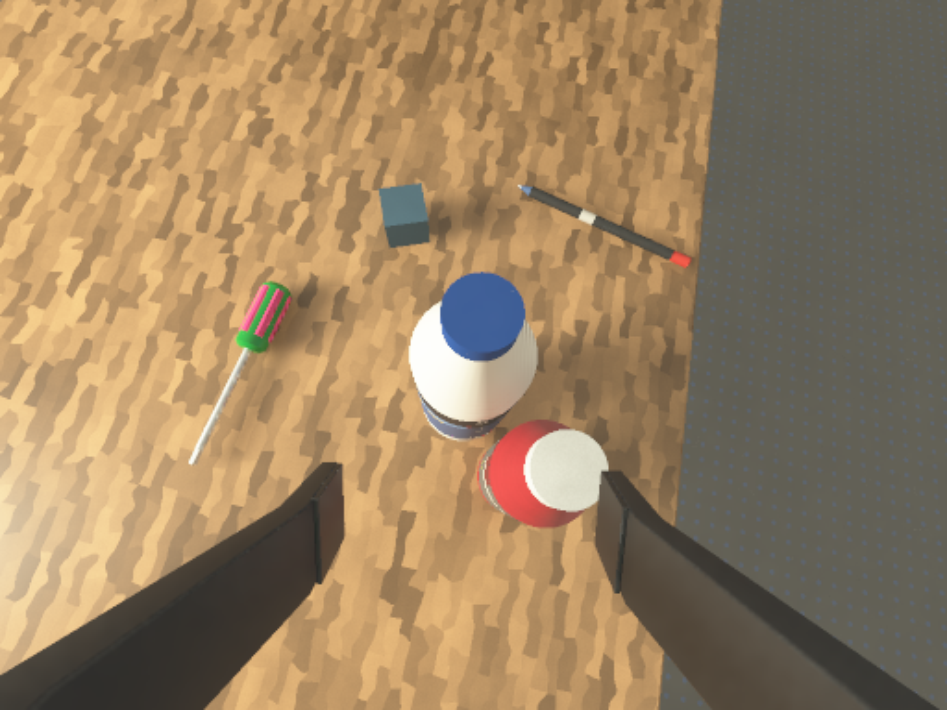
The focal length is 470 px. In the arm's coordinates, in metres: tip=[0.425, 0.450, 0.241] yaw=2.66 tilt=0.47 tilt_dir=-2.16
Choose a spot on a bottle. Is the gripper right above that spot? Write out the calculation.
Bottle: at (548, 470)
Spot straight below the gripper: (455, 491)
Gap right in the picture ≈ 0.032 m
Gap up in the picture ≈ 0.011 m
Picture right, in the arm's axes = (cos(yaw), sin(yaw)) = (cos(2.66), sin(2.66)) = (-0.886, 0.463)
Picture up, in the arm's axes = (-sin(yaw), cos(yaw)) = (-0.463, -0.886)
Move = gap right × picture right + gap up × picture up = 0.032 × (-0.886, 0.463) + 0.011 × (-0.463, -0.886) = (-0.033, 0.005) m
Goal = tip + move = (0.425, 0.450) + (-0.033, 0.005) = (0.392, 0.455) m
Length of the move = √((-0.033)² + 0.005²) = 0.033 m
Lined up (within 0.02 m)? 0.033 ≥ 0.02, so no
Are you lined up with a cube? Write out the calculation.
Cube: at (404, 215)
Spot straight below the gripper: (455, 491)
Gap right in the picture ≈ -0.045 m
Gap up in the picture ≈ 0.190 m
Picture right, in the arm's axes = (cos(yaw), sin(yaw)) = (cos(2.66), sin(2.66)) = (-0.886, 0.463)
Picture up, in the arm's axes = (-sin(yaw), cos(yaw)) = (-0.463, -0.886)
Move = gap right × picture right + gap up × picture up = -0.045 × (-0.886, 0.463) + 0.190 × (-0.463, -0.886) = (-0.048, -0.189) m
Goal = tip + move = (0.425, 0.450) + (-0.048, -0.189) = (0.377, 0.261) m
Length of the move = √((-0.048)² + (-0.189)²) = 0.195 m
Lined up (within 0.02 m)? 0.195 ≥ 0.02, so no
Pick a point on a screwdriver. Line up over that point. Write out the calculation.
Screwdriver: at (252, 342)
Spot straight below the gripper: (455, 491)
Gap right in the picture ≈ -0.141 m
Gap up in the picture ≈ 0.093 m
Picture right, in the arm's axes = (cos(yaw), sin(yaw)) = (cos(2.66), sin(2.66)) = (-0.886, 0.463)
Picture up, in the arm's axes = (-sin(yaw), cos(yaw)) = (-0.463, -0.886)
Move = gap right × picture right + gap up × picture up = -0.141 × (-0.886, 0.463) + 0.093 × (-0.463, -0.886) = (0.082, -0.148) m
Goal = tip + move = (0.425, 0.450) + (0.082, -0.148) = (0.507, 0.302) m
Length of the move = √(0.082² + (-0.148)²) = 0.169 m
Already lined up (within 0.02 m)? 0.169 ≥ 0.02, so no
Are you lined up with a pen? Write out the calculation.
Pen: at (607, 226)
Spot straight below the gripper: (455, 491)
Gap right in the picture ≈ 0.112 m
Gap up in the picture ≈ 0.204 m
Picture right, in the arm's axes = (cos(yaw), sin(yaw)) = (cos(2.66), sin(2.66)) = (-0.886, 0.463)
Picture up, in the arm's axes = (-sin(yaw), cos(yaw)) = (-0.463, -0.886)
Move = gap right × picture right + gap up × picture up = 0.112 × (-0.886, 0.463) + 0.204 × (-0.463, -0.886) = (-0.194, -0.129) m
Goal = tip + move = (0.425, 0.450) + (-0.194, -0.129) = (0.231, 0.321) m
Length of the move = √((-0.194)² + (-0.129)²) = 0.233 m
Lined up (within 0.02 m)? 0.233 ≥ 0.02, so no
